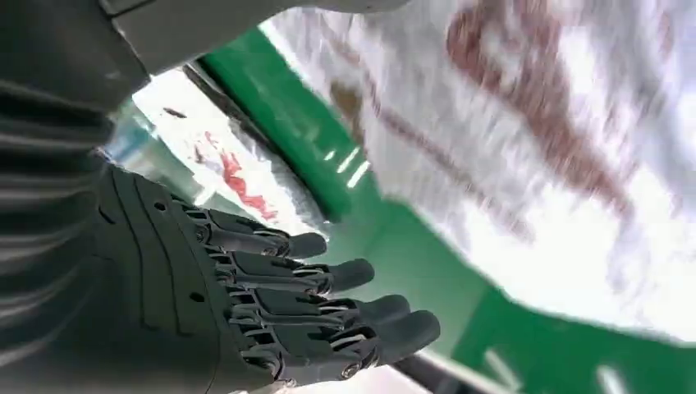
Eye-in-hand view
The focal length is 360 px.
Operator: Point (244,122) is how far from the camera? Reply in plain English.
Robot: 0.265 metres, roughly.
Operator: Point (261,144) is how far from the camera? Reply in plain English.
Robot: 0.266 metres, roughly.
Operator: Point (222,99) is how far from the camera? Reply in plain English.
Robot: 0.264 metres, roughly.
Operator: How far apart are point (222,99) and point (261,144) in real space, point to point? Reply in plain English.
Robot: Approximately 0.044 metres.
